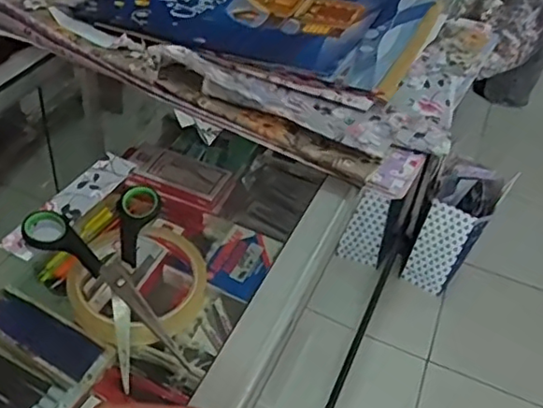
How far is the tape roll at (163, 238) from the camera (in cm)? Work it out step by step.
Edge pixels: (66, 286), (207, 286)
Physical span parallel to the image plane ≈ 9.7 cm
Apparent span = 207 - 66 = 141 px
Focal length ≈ 610 px
Distance from the camera = focal length · physical span / apparent span = 610 · 9.7 / 141 = 42.0 cm
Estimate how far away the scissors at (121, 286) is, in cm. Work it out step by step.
Edge pixels: (22, 237), (196, 376)
Physical span parallel to the image plane ≈ 15.1 cm
Apparent span = √((196 - 22)² + (376 - 237)²) = 223 px
Distance from the camera = focal length · physical span / apparent span = 610 · 15.1 / 223 = 41.3 cm
